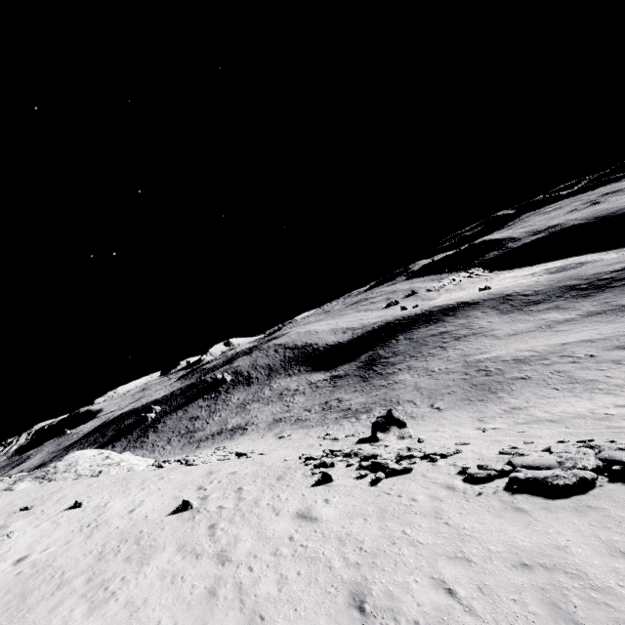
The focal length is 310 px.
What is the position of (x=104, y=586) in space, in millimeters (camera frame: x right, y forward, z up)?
(-6542, 9852, -8636)

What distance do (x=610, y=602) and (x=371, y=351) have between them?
68761 mm

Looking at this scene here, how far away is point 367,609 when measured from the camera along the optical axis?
7207mm

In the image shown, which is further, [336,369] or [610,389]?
[336,369]

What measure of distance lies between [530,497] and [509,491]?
75 cm

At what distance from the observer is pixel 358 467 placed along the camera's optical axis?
1683 centimetres

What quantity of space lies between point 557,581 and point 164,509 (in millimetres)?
15567

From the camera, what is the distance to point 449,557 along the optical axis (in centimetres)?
830

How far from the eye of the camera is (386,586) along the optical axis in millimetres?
7781

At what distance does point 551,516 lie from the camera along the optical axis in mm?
9008

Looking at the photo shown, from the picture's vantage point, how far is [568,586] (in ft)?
22.2

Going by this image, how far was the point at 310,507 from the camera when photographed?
12.7 m

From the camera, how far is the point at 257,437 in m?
47.1

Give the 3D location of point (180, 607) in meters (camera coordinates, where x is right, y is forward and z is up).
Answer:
(-3.54, 8.35, -7.89)

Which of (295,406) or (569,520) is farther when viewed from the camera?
(295,406)

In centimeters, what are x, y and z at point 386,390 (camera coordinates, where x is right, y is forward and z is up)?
(1026, 4347, -1080)

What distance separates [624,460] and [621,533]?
4021 mm

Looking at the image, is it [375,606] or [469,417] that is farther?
[469,417]

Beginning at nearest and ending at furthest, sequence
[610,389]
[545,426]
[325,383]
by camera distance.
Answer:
[545,426] < [610,389] < [325,383]

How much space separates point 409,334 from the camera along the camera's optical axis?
69.8 meters

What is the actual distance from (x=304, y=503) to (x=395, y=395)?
1098 inches

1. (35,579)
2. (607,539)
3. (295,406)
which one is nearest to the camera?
(607,539)

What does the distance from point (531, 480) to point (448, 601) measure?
5936 mm
